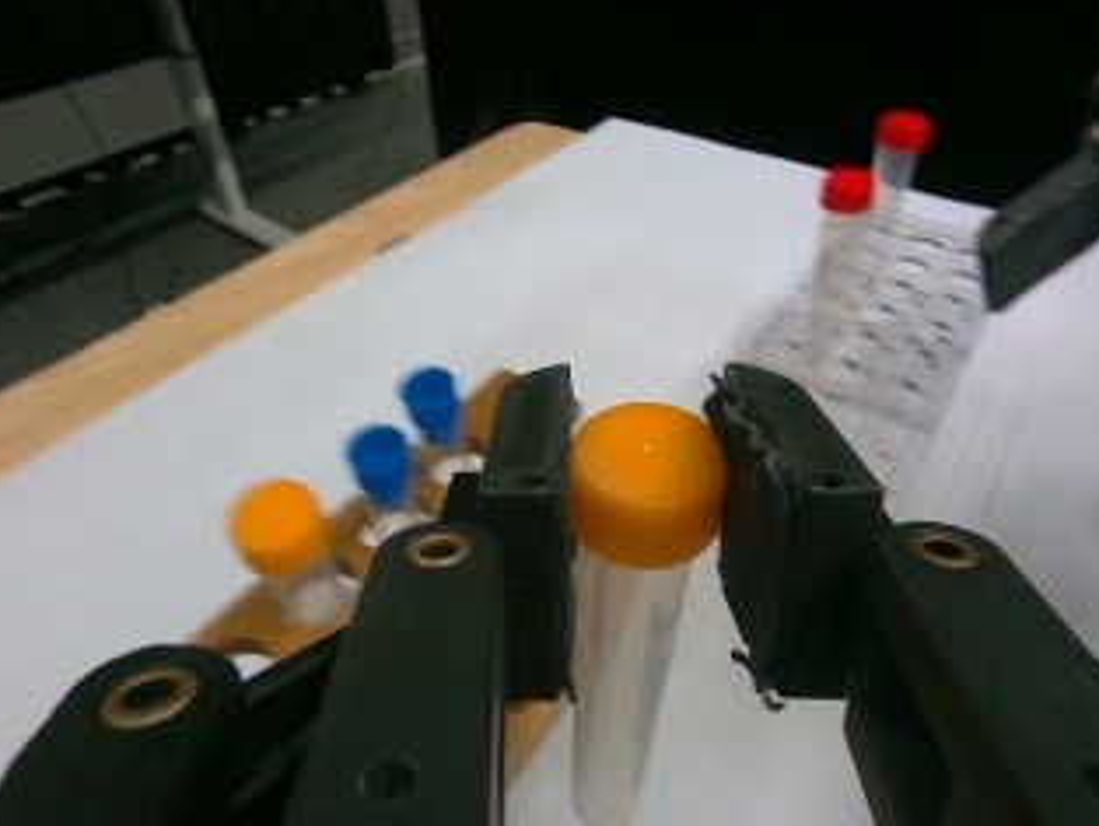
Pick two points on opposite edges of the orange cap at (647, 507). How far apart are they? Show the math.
Physical size ≈ 1.9 cm
Opposite edges: (647, 404), (647, 568)
Size in pixels = 568 − 404 = 164 px
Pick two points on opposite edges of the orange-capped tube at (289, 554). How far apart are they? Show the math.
Physical size ≈ 1.8 cm
Opposite edges: (257, 573), (330, 532)
Size in pixels = √((330 − 257)² + (573 − 532)²) = 84 px
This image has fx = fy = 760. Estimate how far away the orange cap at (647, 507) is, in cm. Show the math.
Depth = focal length × physical size ÷ size in pixels = 760 × 1.9 ÷ 164 = 8.8 cm
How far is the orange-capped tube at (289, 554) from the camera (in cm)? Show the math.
Depth = focal length × physical size ÷ size in pixels = 760 × 1.8 ÷ 84 = 16.3 cm
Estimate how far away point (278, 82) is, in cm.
225.2
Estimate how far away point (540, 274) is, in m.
0.487
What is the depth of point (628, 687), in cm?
11.8
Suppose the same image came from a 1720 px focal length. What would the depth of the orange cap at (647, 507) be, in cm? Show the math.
Depth = focal length × physical size ÷ size in pixels = 1720 × 1.9 ÷ 164 = 19.9 cm
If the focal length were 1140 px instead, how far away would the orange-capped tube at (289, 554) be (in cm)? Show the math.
Depth = focal length × physical size ÷ size in pixels = 1140 × 1.8 ÷ 84 = 24.4 cm
